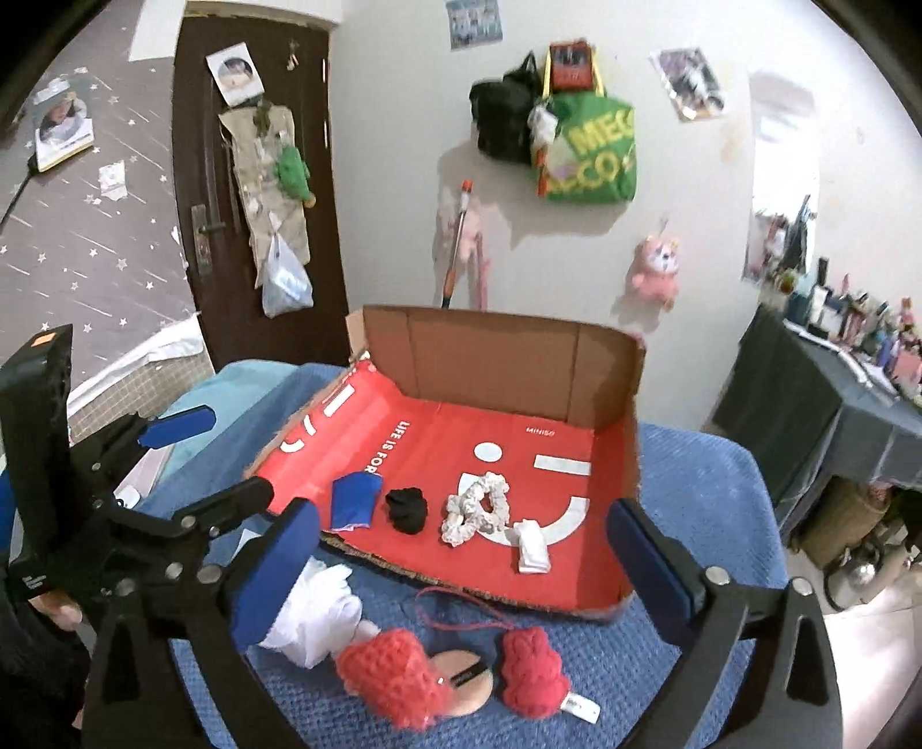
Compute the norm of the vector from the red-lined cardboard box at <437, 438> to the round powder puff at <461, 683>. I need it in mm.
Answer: 285mm
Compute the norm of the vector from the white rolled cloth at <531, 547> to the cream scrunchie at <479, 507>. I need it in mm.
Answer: 61mm
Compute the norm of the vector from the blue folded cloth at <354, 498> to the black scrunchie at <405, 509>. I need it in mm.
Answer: 65mm
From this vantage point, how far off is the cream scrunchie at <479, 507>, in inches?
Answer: 12.2in
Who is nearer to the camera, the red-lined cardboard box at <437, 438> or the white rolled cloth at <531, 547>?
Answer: The white rolled cloth
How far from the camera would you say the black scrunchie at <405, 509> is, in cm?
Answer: 30.6cm
